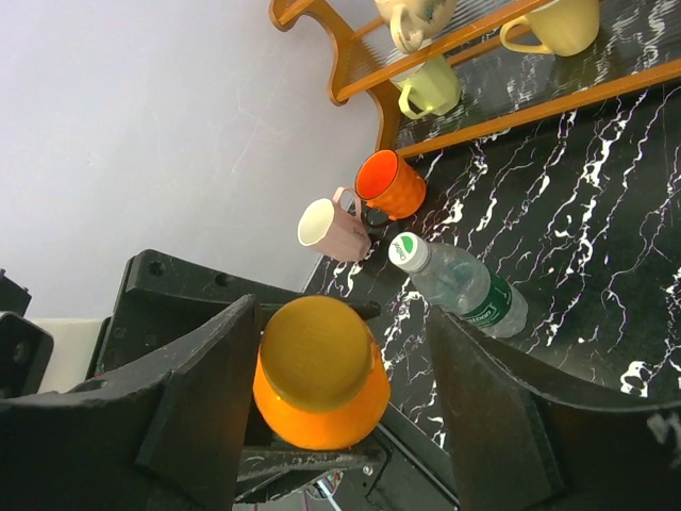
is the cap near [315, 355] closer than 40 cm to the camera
Yep.
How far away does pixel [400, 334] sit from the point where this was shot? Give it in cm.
Approx. 62.2 cm.
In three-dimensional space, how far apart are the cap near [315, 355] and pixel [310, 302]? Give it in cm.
Approx. 1.9 cm.
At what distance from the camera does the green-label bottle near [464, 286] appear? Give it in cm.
Approx. 39.7 cm.
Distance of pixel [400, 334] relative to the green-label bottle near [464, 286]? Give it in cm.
Approx. 24.3 cm.
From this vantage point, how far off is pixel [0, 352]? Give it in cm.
Approx. 15.6 cm.
